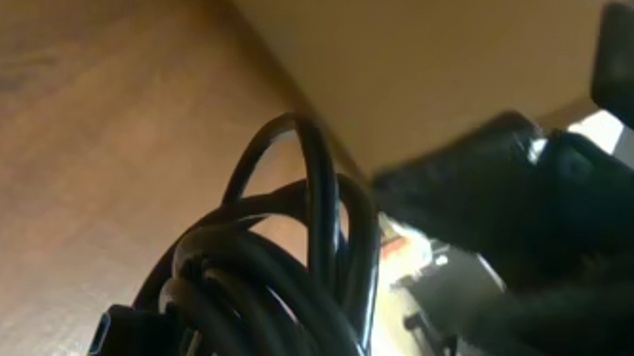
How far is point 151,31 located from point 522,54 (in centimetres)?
46.5

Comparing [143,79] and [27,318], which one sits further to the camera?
[143,79]

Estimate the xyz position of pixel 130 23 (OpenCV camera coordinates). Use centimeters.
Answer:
(-17.8, -14.7, 62.1)

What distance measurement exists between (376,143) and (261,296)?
2.697 feet

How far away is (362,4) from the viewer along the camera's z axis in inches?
32.30

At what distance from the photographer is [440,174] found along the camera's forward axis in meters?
0.250

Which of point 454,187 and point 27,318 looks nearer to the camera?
point 454,187

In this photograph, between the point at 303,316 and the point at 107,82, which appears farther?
the point at 107,82

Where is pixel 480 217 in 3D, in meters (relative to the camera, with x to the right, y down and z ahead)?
(0.069, 0.017, 0.256)

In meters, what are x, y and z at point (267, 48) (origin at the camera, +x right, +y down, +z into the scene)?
(-0.065, -0.174, 0.864)

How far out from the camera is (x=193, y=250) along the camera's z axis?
4.19 inches

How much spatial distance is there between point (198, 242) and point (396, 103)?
2.586 ft

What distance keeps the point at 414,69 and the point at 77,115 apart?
1.580 feet

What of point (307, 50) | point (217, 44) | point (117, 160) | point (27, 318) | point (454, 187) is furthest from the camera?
point (307, 50)

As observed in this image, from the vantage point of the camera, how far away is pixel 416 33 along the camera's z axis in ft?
2.702

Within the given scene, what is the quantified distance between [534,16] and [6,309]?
0.679 m

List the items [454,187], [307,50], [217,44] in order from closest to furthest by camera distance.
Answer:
[454,187] → [217,44] → [307,50]

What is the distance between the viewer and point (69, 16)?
0.553m

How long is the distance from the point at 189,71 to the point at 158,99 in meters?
0.078

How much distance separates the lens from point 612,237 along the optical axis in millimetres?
219

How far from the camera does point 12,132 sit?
441 millimetres

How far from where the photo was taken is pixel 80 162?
479mm

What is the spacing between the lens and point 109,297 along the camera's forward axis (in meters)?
0.437
